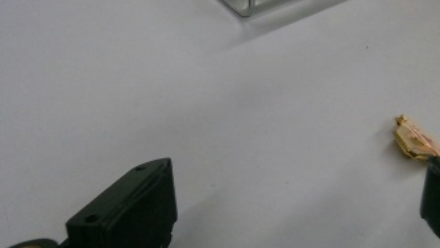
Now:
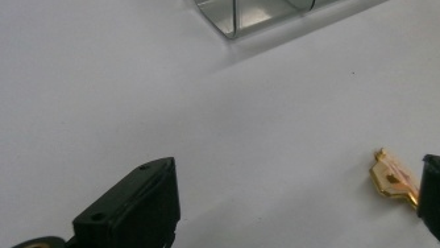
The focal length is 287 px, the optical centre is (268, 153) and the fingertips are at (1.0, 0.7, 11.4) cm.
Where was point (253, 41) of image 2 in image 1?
[266, 19]
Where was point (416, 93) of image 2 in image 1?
[431, 64]
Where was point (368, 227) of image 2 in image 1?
[395, 187]
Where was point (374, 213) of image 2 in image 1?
[400, 174]
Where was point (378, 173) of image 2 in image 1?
[402, 135]
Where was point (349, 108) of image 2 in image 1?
[366, 79]
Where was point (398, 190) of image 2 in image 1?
[423, 151]
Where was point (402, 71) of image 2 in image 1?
[415, 45]
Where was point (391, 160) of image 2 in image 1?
[412, 125]
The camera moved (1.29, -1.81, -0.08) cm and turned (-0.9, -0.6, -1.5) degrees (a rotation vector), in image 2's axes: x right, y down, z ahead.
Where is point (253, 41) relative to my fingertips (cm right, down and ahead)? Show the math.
In image 1: (266, 19)
Lens distortion: small
Without the rotation = (266, 19) rotated by (0.9, 0.6, 1.5) degrees = (273, 13)
Parallax in y = 13 - 41 = -28 px
Pixels from centre = 13 - 153 = -140 px
Depth = (focal length × move down - pixels from centre × move ahead) / parallax = (287 × (-1.81) - (-140) × (-0.08)) / (-28) = (-519.47 - 11.2) / (-28) = -530.67 / (-28) = 19.0 cm
Right of the camera = (x - centre x) × depth / focal length = (253 - 268) × 19.0 / 287 = -1.0 cm
Down from the camera = (y - centre y) × depth / focal length = (41 - 153) × 19.0 / 287 = -7.4 cm
Offset = (right, down, depth) - fingertips = (-1.0, -7.4, 19.0) - (1.0, 0.7, 11.4) = (-2.0, -8.1, 7.6) cm
Between the fingers? no
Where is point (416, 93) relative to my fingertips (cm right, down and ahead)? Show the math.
In image 1: (431, 64)
Lens distortion: small
Without the rotation = (431, 64) rotated by (0.9, 0.6, 1.5) degrees = (438, 63)
Parallax in y = 63 - 93 = -30 px
Pixels from centre = 63 - 153 = -90 px
Depth = (focal length × move down - pixels from centre × move ahead) / parallax = (287 × (-1.81) - (-90) × (-0.08)) / (-30) = (-519.47 - 7.2) / (-30) = -526.67 / (-30) = 17.6 cm
Right of the camera = (x - centre x) × depth / focal length = (416 - 268) × 17.6 / 287 = 9.1 cm
Down from the camera = (y - centre y) × depth / focal length = (93 - 153) × 17.6 / 287 = -3.7 cm
Offset = (right, down, depth) - fingertips = (9.1, -3.7, 17.6) - (1.0, 0.7, 11.4) = (8.1, -4.4, 6.2) cm
Between the fingers? no
